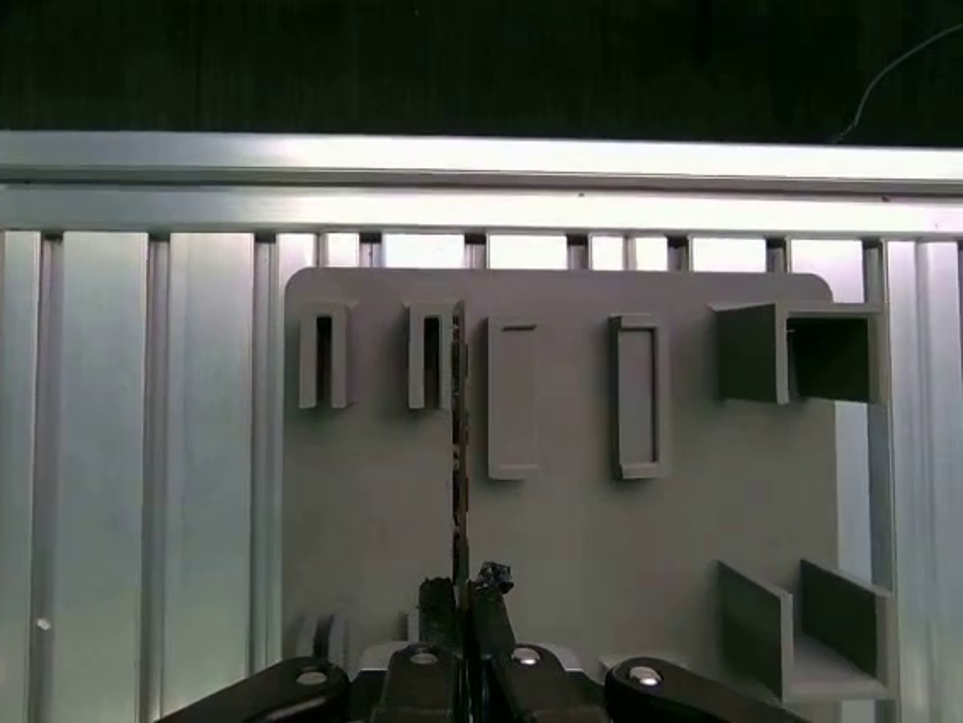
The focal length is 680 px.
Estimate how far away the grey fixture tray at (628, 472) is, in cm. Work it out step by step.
True size ≈ 20.6 cm
Edges: (282, 480), (834, 489)
Size in pixels = √((834 - 282)² + (489 - 480)²) = 552 px
Distance from the camera = focal length · true size / size in pixels = 680 · 20.6 / 552 = 25.4 cm
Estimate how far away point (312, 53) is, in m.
1.07
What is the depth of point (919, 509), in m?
0.26
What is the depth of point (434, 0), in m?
1.09
